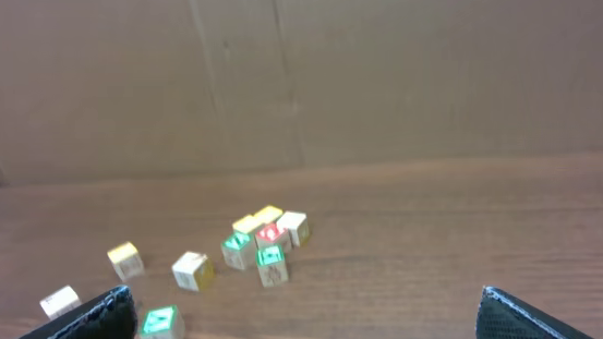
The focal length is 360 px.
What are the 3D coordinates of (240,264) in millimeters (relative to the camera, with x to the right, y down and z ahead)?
(-73, 113, 420)

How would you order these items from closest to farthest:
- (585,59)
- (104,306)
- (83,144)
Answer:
1. (104,306)
2. (585,59)
3. (83,144)

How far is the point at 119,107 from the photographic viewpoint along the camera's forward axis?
0.695 m

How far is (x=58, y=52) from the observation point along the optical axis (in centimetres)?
67.6

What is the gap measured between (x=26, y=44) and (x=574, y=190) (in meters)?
0.955

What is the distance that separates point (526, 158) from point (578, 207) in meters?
0.152

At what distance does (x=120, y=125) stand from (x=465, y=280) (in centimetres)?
67.3

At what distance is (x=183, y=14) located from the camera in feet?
1.925

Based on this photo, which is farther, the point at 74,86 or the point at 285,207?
the point at 74,86

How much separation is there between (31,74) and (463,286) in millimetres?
852

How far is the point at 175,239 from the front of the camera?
0.509 meters

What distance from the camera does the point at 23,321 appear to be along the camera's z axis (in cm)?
40.4

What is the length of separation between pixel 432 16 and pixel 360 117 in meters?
0.181

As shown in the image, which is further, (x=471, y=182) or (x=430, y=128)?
(x=430, y=128)

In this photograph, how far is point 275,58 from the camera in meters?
0.582

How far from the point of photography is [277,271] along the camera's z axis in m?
0.386

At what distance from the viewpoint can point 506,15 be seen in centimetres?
48.7

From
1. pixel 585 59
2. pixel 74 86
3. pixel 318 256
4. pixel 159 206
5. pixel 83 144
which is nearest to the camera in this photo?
pixel 318 256

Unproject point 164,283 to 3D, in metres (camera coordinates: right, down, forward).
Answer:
(-0.165, 0.138, 0.423)

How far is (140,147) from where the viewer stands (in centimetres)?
72.6

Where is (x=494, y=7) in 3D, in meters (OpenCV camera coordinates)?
(0.266, -0.224, 0.486)

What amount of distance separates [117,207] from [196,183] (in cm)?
14.6
